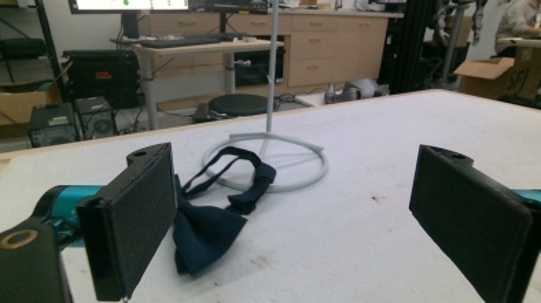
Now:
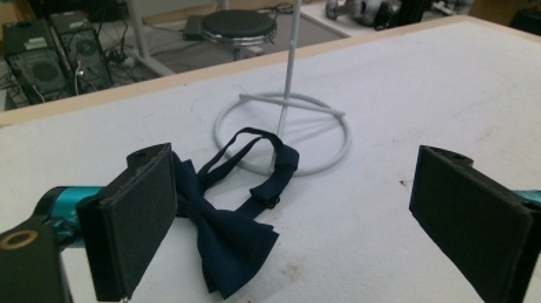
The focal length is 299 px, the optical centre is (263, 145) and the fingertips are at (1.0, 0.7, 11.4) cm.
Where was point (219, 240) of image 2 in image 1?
[193, 229]
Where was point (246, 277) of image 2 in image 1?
[214, 258]
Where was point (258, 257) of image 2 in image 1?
[227, 239]
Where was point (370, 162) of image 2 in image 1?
[344, 183]
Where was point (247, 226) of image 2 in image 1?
[219, 213]
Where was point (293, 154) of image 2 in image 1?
[270, 170]
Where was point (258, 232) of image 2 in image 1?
[229, 218]
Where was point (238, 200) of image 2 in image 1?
[216, 205]
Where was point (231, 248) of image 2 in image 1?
[203, 235]
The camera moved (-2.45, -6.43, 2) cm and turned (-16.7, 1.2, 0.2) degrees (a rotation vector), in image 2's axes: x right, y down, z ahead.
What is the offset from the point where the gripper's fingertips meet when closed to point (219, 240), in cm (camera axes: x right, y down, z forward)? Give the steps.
Match in image 1: (193, 229)
Lens distortion: small
With the camera's turn undone = (193, 229) rotated by (16.7, -1.2, -0.2) degrees = (189, 140)
Shift in y = 140 − 240 = -100 px
Pixels from centre = 140 − 145 = -5 px
Depth = (focal length × move down − pixels from centre × move ahead) / shift = (299 × (-6.43) − (-5) × 2) / (-100) = (-1922.57 − (-10)) / (-100) = -1912.57 / (-100) = 19.1 cm
Right of the camera = (x − centre x) × depth / focal length = (219 − 263) × 19.1 / 299 = -2.8 cm
Down from the camera = (y − centre y) × depth / focal length = (240 − 145) × 19.1 / 299 = 6.1 cm
Offset = (right, down, depth) − fingertips = (-2.8, 6.1, 19.1) − (1.0, 0.7, 11.4) = (-3.8, 5.4, 7.7) cm
Would the fingertips close on that exact spot? no
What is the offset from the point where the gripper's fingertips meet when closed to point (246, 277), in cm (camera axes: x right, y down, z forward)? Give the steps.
Match in image 1: (214, 258)
Lens distortion: small
With the camera's turn undone = (214, 258) rotated by (16.7, -1.2, -0.2) degrees = (211, 166)
Shift in y = 166 − 277 = -111 px
Pixels from centre = 166 − 145 = 21 px
Depth = (focal length × move down − pixels from centre × move ahead) / shift = (299 × (-6.43) − 21 × 2) / (-111) = (-1922.57 − 42) / (-111) = -1964.57 / (-111) = 17.7 cm
Right of the camera = (x − centre x) × depth / focal length = (246 − 263) × 17.7 / 299 = -1.0 cm
Down from the camera = (y − centre y) × depth / focal length = (277 − 145) × 17.7 / 299 = 7.8 cm
Offset = (right, down, depth) − fingertips = (-1.0, 7.8, 17.7) − (1.0, 0.7, 11.4) = (-2.0, 7.1, 6.3) cm
Would the fingertips close on that exact spot? no
